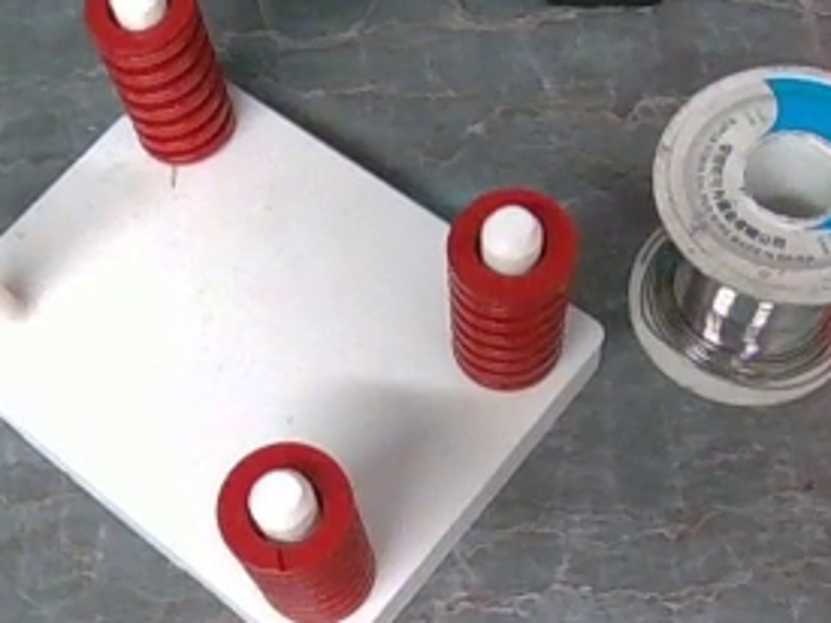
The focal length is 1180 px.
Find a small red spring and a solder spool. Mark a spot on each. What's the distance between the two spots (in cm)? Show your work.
Small red spring: at (512, 319), depth ≈ 27.4 cm
Solder spool: at (793, 170), depth ≈ 27.9 cm
Difference in the image plane ≈ 7.7 cm
Depth difference = 27.9 - 27.4 = 0.5 cm
Distance = √(difference in the image plane² + depth difference²) = √(7.7² + 0.5²) = 7.7 cm
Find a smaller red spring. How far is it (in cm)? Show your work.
Position in the image: (161, 65)
Edge pixels: (116, 83), (210, 41)
Size in pixels = √((210 - 116)² + (83 - 41)²) = 103 px
Actual size ≈ 2.7 cm
Distance from the camera = focal length · actual size / size in pixels = 1180 · 2.7 / 103 = 30.9 cm
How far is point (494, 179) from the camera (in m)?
0.354
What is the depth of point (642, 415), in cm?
32.4
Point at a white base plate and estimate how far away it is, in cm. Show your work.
Position in the image: (237, 303)
Edge pixels: (120, 515), (386, 186)
Size in pixels = √((386 - 120)² + (515 - 186)²) = 423 px
Actual size ≈ 12.0 cm
Distance from the camera = focal length · actual size / size in pixels = 1180 · 12.0 / 423 = 33.5 cm
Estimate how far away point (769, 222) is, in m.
0.273
